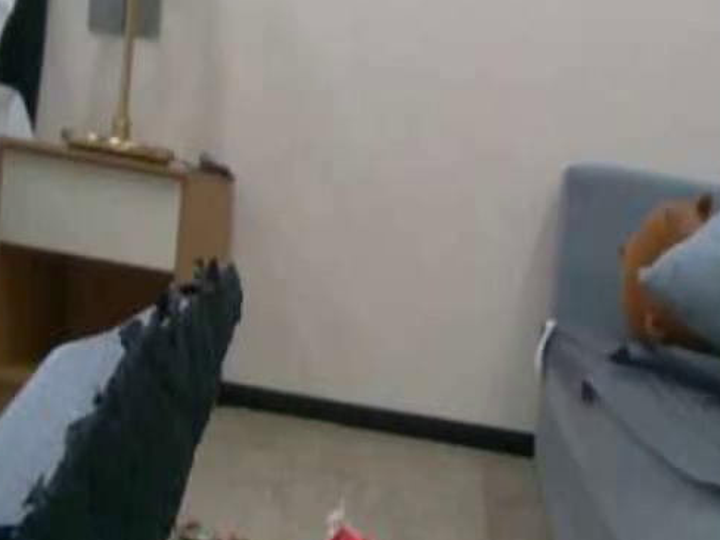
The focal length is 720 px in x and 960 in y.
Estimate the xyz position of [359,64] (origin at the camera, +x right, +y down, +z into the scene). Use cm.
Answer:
(0.7, -39.4, 187.2)

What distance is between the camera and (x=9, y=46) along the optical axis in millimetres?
1885

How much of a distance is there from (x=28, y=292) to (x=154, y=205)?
37.8cm

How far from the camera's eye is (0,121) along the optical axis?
1792 millimetres

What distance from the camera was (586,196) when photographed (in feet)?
5.464

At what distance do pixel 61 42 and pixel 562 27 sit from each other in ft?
4.168

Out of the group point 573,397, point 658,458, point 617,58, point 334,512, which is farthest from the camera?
point 617,58

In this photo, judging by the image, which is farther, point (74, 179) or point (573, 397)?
point (74, 179)

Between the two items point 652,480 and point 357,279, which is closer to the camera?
point 652,480

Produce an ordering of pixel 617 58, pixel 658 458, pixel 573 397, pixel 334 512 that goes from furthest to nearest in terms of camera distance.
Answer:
pixel 617 58 → pixel 334 512 → pixel 573 397 → pixel 658 458

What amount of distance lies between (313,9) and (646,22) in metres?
0.851

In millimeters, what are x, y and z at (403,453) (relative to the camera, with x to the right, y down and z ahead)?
(110, 331, 1723)

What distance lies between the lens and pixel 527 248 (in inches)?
71.46

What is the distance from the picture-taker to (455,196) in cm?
184.1

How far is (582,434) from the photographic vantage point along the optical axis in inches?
39.64

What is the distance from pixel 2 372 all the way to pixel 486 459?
1089 mm

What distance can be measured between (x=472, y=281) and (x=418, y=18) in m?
0.522

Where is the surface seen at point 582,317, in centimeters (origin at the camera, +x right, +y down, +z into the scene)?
(52.6, 8.5, 163.8)

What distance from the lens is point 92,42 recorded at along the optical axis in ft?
6.414

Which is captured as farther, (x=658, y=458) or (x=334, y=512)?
(x=334, y=512)

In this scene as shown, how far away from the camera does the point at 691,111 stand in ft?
5.700

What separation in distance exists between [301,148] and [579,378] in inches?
40.06

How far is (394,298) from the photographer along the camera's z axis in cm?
186.6
